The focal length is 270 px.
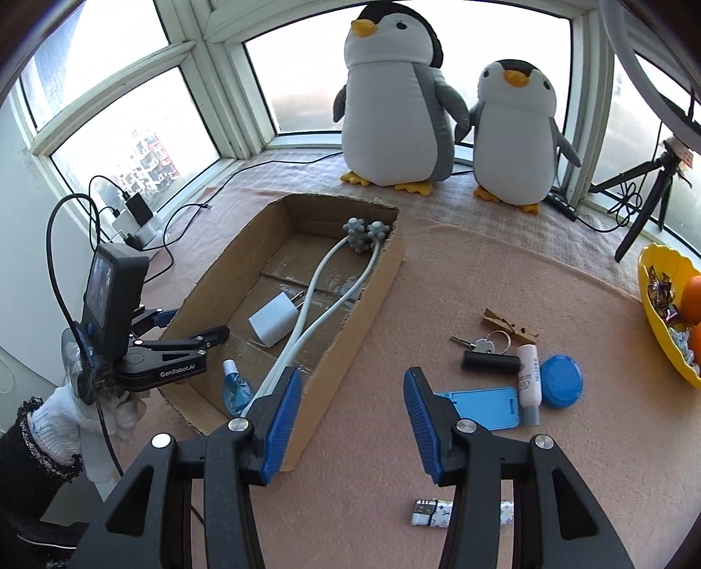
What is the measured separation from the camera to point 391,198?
37.3 cm

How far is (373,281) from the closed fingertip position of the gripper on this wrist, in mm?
106

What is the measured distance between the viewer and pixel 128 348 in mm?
169

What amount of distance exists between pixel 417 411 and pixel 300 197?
28.5 centimetres

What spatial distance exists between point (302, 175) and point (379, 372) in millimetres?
400

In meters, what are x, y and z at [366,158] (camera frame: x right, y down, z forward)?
(0.021, -0.216, 0.359)

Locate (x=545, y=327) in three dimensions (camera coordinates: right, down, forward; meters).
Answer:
(0.193, 0.023, 0.220)

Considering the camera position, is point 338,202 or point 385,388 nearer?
point 385,388

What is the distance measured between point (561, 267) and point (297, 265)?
322 millimetres

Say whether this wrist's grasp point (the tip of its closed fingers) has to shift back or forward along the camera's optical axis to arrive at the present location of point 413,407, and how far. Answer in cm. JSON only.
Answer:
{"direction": "back", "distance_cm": 3.3}

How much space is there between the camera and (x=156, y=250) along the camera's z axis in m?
0.425

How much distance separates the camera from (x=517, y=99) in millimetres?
201

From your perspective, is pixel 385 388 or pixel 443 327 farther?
pixel 443 327

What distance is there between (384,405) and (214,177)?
63.6 centimetres

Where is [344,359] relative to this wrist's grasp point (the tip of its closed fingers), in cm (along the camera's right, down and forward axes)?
(-0.7, 0.8, 8.6)

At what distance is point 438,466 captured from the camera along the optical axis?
0.063 m

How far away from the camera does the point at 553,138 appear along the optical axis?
217 mm

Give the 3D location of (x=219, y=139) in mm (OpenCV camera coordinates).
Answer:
(-332, -415, 528)

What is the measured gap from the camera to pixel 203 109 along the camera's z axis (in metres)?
0.449

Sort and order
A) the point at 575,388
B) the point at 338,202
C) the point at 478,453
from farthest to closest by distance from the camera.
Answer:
the point at 338,202
the point at 575,388
the point at 478,453

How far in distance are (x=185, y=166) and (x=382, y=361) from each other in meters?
0.636

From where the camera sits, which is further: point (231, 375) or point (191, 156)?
point (191, 156)

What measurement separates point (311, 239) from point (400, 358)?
193 millimetres

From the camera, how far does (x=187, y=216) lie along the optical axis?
1.580 ft

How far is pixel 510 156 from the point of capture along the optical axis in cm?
26.5

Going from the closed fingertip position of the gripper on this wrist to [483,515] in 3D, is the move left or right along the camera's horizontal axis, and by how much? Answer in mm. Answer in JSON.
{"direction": "right", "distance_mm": 28}

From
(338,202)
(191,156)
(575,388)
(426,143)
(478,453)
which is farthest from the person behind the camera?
(191,156)
